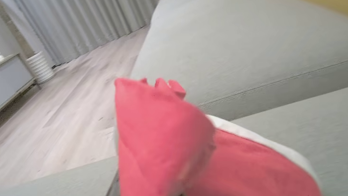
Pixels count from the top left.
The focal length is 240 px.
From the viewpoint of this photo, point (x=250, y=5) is 777 millimetres away.
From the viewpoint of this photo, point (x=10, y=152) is 1465 millimetres away.
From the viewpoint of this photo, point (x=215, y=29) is 689 millimetres away.
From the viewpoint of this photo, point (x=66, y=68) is 3213 millimetres away.
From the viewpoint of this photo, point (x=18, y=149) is 1464 millimetres away.
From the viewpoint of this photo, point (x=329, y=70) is 420 millimetres away.
